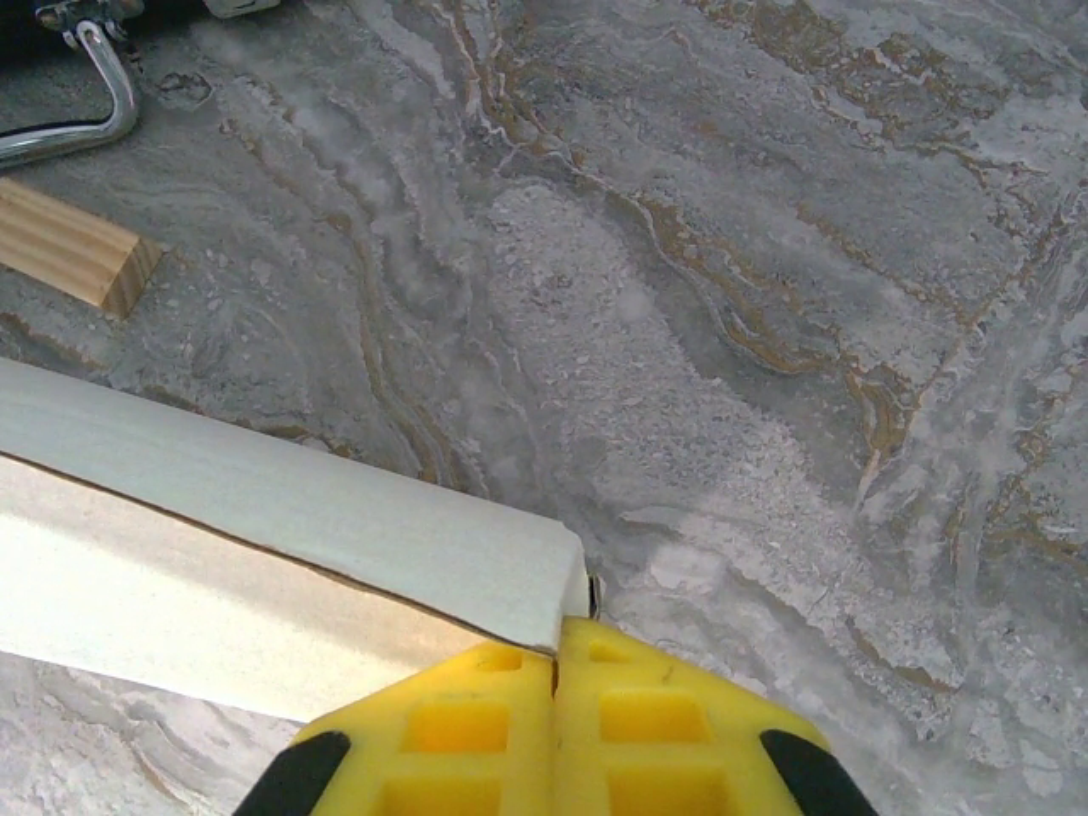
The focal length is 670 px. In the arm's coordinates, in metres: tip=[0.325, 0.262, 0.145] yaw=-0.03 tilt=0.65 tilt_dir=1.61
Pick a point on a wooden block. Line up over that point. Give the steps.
Wooden block: pixel (55, 242)
Where the gripper would land: (574, 593)
Error right in the image ≈ -0.182 m
Error up in the image ≈ 0.125 m
Image right, in the arm's axes = (cos(yaw), sin(yaw)) = (cos(-0.03), sin(-0.03)) = (1.000, -0.030)
Image up, in the arm's axes = (-sin(yaw), cos(yaw)) = (0.030, 1.000)
Move = error right × image right + error up × image up = -0.182 × (1.000, -0.030) + 0.125 × (0.030, 1.000) = (-0.178, 0.130) m
Target = tip + move = (0.325, 0.262) + (-0.178, 0.130) = (0.147, 0.392) m
Length of the move = √((-0.178)² + 0.130²) = 0.220 m
Already lined up (within 0.02 m)? 0.220 ≥ 0.02, so no
